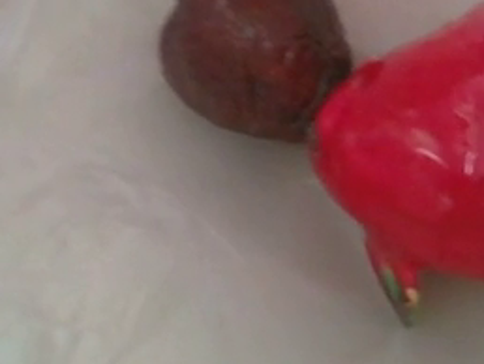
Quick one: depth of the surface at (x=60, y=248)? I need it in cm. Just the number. 31.7
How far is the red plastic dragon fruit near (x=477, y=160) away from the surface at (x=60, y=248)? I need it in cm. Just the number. 17.8
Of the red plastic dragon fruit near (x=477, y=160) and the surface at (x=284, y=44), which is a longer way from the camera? surface at (x=284, y=44)
